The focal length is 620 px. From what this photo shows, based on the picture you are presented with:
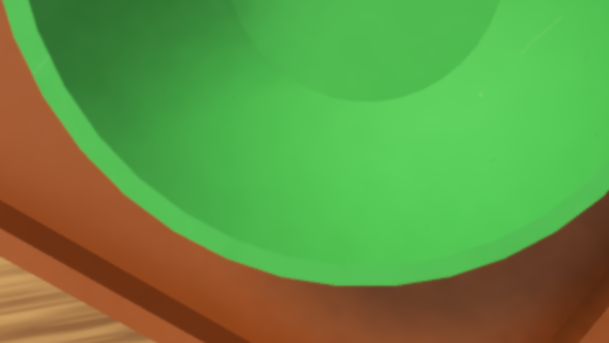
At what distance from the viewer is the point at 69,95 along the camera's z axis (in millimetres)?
81

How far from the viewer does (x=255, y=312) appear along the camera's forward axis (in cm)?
12.1

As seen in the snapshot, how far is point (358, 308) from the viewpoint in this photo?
4.71 inches

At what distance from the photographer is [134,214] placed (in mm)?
118

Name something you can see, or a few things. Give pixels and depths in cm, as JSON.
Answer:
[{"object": "bowl", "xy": [362, 61], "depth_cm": 10.4}]

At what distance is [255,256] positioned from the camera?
0.279 ft

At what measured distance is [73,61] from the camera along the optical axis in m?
0.084
